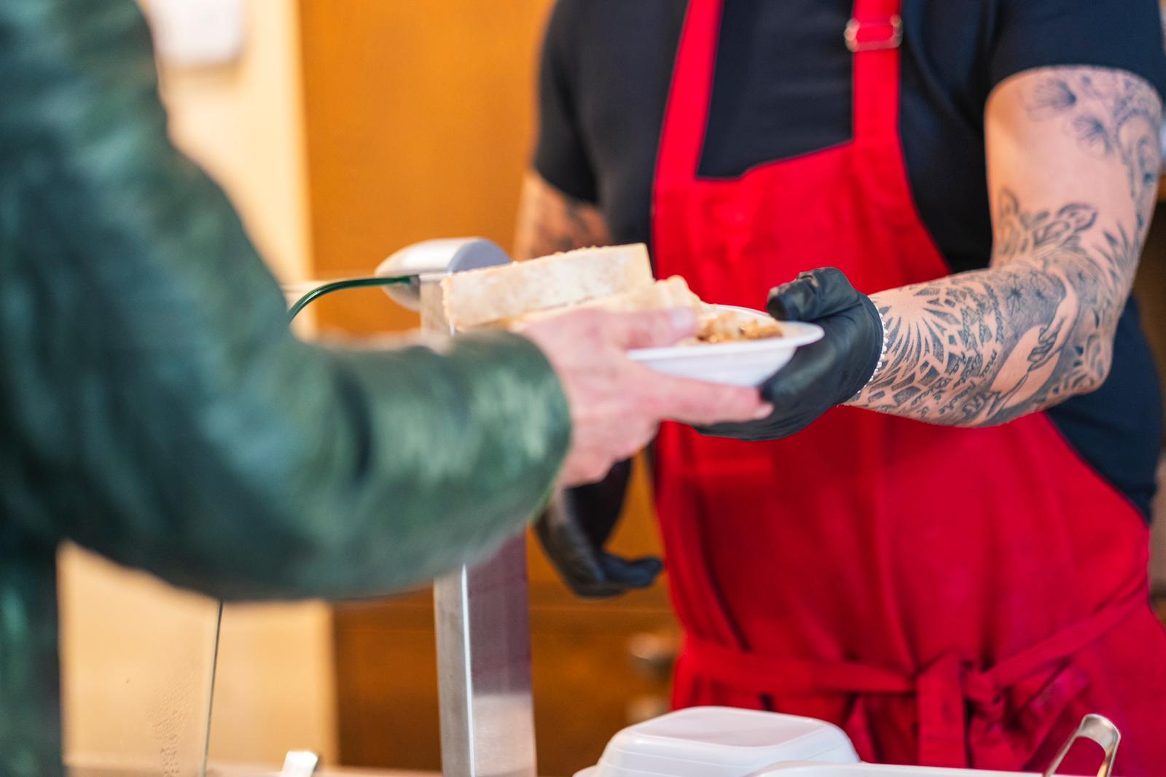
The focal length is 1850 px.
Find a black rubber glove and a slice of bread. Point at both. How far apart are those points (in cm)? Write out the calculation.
Black rubber glove: pixel (820, 358), depth ≈ 128.7 cm
Slice of bread: pixel (544, 285), depth ≈ 128.6 cm
Offset in the image plane ≈ 19.9 cm
Depth offset = 128.7 - 128.6 = 0.1 cm
Straight-line distance = √(offset in the image plane² + depth offset²) = √(19.9² + 0.1²) = 19.9 cm
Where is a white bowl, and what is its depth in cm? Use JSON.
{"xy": [732, 353], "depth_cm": 117.4}
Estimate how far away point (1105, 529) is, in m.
1.739
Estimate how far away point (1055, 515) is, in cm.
171.2
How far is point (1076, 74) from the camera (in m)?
1.598
